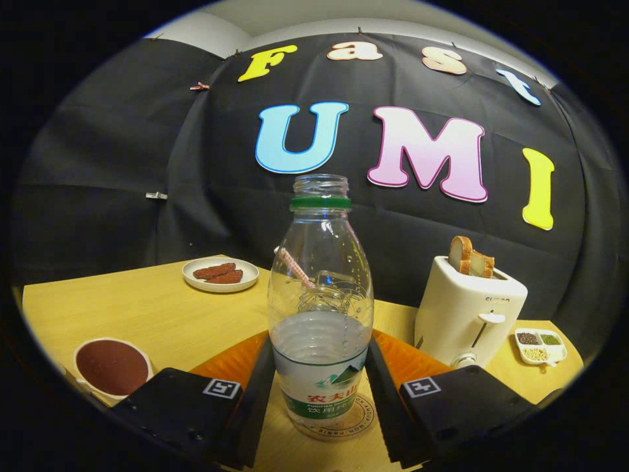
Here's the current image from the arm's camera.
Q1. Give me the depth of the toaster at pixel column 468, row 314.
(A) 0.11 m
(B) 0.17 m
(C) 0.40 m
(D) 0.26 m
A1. (B)

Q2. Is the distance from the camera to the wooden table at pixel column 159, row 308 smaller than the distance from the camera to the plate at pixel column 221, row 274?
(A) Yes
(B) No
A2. (A)

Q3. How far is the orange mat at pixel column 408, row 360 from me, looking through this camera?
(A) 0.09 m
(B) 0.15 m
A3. (A)

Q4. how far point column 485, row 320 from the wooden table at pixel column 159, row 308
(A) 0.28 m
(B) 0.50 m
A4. (B)

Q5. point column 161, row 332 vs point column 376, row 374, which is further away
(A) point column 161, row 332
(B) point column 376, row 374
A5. (A)

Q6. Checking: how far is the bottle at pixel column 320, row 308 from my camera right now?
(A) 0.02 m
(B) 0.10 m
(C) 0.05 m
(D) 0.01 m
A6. (B)

